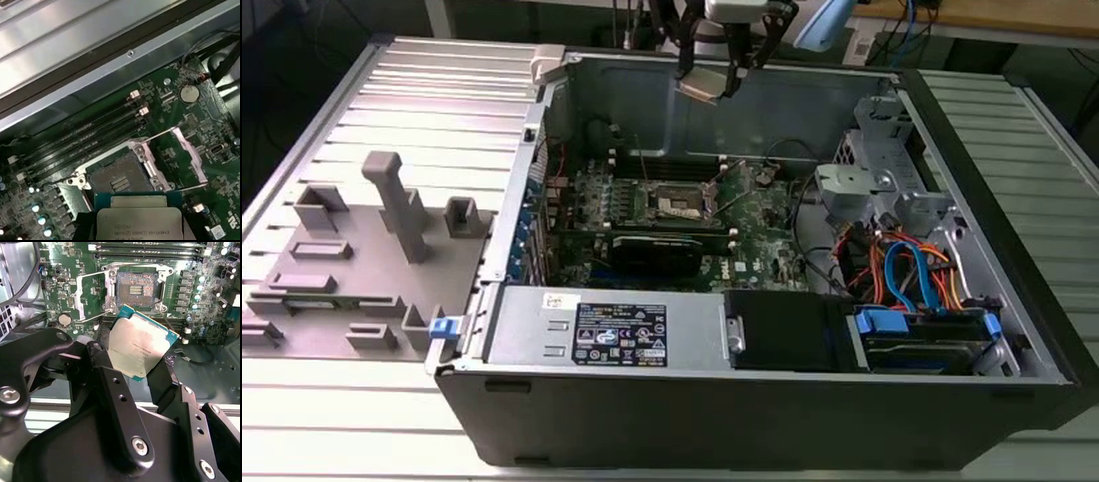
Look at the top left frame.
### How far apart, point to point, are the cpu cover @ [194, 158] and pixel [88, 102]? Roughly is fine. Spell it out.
Twelve centimetres

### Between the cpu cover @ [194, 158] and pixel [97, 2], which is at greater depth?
Pixel [97, 2]

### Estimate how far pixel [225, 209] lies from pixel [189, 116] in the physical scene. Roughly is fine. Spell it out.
Eleven centimetres

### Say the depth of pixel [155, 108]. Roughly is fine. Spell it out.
Thirty-four centimetres

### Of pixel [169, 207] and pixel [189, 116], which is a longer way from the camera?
Pixel [189, 116]

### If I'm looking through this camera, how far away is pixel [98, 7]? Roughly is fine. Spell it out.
Thirty-seven centimetres

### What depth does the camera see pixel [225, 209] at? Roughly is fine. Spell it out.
Thirty-three centimetres

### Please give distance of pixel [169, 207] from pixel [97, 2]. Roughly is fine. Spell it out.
Twenty-nine centimetres

